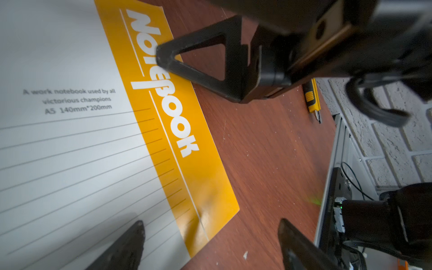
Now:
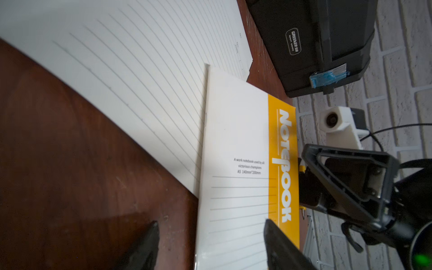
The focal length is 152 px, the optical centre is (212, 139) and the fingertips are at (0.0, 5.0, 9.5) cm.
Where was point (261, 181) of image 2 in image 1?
[117, 118]
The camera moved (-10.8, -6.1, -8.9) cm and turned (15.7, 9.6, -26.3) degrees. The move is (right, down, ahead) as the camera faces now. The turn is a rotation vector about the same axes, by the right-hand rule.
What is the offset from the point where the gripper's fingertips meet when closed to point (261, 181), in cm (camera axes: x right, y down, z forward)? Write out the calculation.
Match in image 1: (117, 118)
Lens distortion: small
Without the rotation = (117, 118) rotated by (-15.7, -9.6, 26.3) degrees = (95, 109)
Shift in x = 95 - 261 = -166 px
Pixels from centre = 95 - 212 = -117 px
Depth = (focal length · move right - pixels from centre · move ahead) / shift = (152 · (-10.8) - (-117) · (-8.9)) / (-166) = (-1641.6 - 1041.3) / (-166) = -2682.9 / (-166) = 16.2 cm
Right of the camera ≈ 5.1 cm
Down from the camera ≈ 4.2 cm
Offset = (right, down, depth) - fingertips = (5.1, 4.2, 16.2) - (0.0, 5.0, 9.5) = (5.1, -0.8, 6.7) cm
Between the fingers? no
